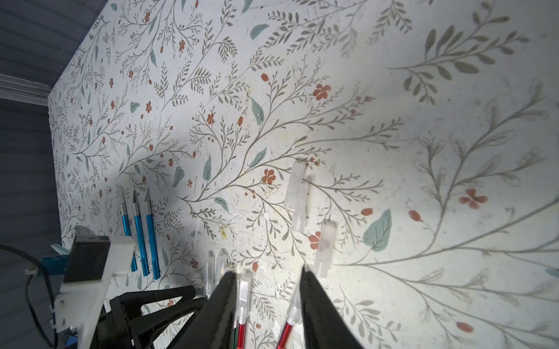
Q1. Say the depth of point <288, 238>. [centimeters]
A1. about 19.4 cm

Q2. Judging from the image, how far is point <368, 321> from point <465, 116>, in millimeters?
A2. about 157 mm

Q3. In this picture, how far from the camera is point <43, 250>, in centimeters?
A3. about 53.7 cm

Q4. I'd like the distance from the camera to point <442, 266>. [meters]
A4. about 0.134 m

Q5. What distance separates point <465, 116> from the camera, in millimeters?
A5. about 127 mm

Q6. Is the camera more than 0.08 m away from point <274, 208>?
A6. yes

